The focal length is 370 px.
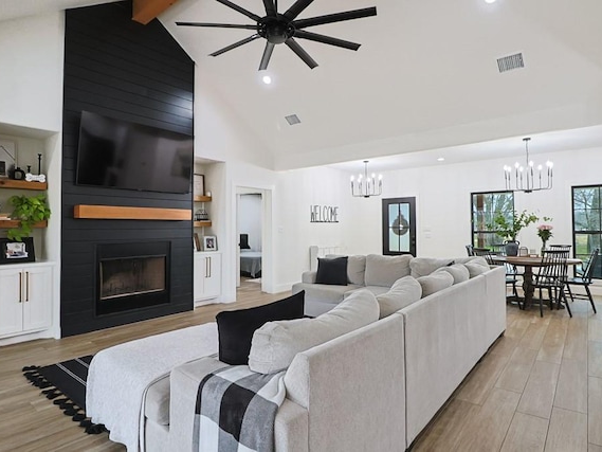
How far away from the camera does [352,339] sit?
159 cm

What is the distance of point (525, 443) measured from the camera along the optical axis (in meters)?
2.12

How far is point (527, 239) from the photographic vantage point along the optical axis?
7.25 m

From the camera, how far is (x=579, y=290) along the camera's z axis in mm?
6732

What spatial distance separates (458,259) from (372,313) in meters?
3.22

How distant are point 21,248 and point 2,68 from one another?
195 cm

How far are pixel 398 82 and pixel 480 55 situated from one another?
3.43 feet

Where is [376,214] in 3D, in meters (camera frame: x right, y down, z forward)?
(1.93, -0.30, 9.36)

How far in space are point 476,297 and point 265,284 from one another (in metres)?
4.69

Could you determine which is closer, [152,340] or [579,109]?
[152,340]

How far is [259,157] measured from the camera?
6.94m

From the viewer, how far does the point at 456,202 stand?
26.6 ft

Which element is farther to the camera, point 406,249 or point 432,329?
point 406,249

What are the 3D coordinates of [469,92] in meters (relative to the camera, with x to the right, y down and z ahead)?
(2.15, -1.70, 4.64)

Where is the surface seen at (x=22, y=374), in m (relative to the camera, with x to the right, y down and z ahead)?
(-2.46, 1.31, 3.31)

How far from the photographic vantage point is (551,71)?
4.05m

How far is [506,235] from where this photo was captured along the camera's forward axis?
6.03m

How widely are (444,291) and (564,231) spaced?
19.1 ft

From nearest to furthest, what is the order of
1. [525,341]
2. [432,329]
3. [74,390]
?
[432,329] → [74,390] → [525,341]

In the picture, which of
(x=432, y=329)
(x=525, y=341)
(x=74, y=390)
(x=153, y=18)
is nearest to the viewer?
(x=432, y=329)

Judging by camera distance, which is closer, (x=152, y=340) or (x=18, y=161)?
(x=152, y=340)

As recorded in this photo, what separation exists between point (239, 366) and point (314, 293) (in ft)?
10.4

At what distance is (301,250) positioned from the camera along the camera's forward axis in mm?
7854
